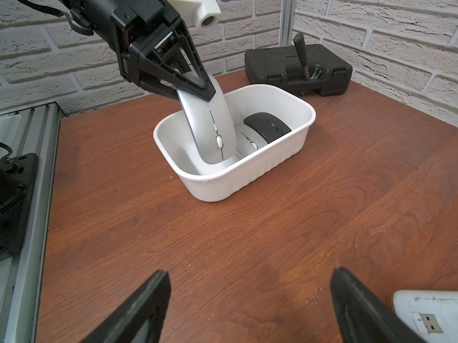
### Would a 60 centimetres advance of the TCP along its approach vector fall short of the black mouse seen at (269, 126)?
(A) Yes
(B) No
B

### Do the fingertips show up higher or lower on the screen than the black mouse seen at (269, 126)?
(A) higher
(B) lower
B

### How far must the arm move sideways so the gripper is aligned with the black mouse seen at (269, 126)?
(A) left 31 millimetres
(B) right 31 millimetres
B

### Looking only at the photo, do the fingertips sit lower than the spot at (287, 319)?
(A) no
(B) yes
A

